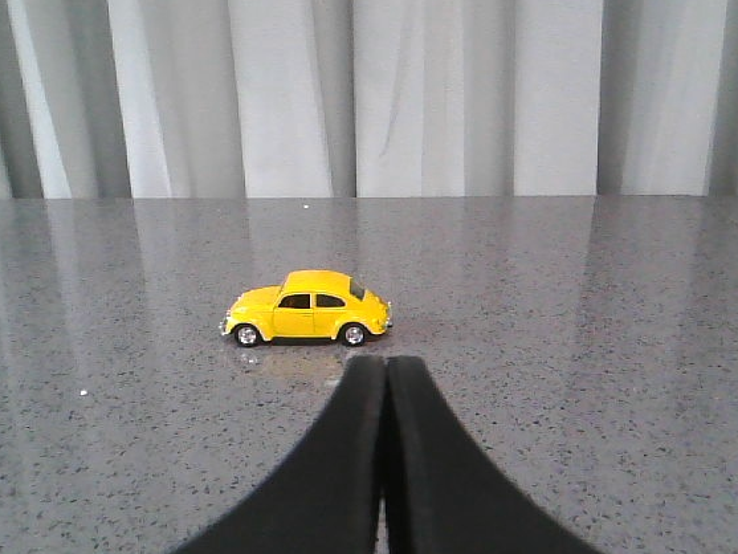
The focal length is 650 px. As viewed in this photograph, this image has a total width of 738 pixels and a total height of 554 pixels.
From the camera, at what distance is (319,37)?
69.9 cm

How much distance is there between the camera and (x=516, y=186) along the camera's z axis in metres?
0.749

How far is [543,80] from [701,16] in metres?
0.167

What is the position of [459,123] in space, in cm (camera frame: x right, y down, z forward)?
(10.1, -17.1, 72.1)

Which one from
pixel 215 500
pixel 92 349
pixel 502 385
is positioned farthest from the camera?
pixel 92 349

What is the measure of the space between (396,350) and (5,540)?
227 mm

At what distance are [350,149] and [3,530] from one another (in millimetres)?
553

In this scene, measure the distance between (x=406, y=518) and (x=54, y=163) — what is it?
787mm

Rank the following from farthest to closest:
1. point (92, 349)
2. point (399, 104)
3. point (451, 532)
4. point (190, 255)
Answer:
point (399, 104), point (190, 255), point (92, 349), point (451, 532)

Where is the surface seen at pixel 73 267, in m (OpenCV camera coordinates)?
(-0.252, -0.009, 0.568)

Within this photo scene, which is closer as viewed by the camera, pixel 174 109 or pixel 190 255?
pixel 190 255

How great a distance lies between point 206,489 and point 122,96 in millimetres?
552

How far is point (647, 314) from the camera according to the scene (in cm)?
46.1

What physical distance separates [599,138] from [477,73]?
0.167m

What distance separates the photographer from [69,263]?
57.5 centimetres

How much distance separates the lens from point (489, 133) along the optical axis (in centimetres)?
73.7

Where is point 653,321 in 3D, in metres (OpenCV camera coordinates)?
(0.197, 0.031, 0.452)

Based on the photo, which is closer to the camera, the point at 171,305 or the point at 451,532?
the point at 451,532

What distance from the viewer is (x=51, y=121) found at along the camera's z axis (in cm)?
73.3

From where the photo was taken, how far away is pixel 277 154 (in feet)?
2.449

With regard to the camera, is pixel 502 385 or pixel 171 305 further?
pixel 171 305

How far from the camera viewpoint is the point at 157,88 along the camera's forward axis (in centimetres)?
71.9

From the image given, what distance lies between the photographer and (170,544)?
0.274 metres
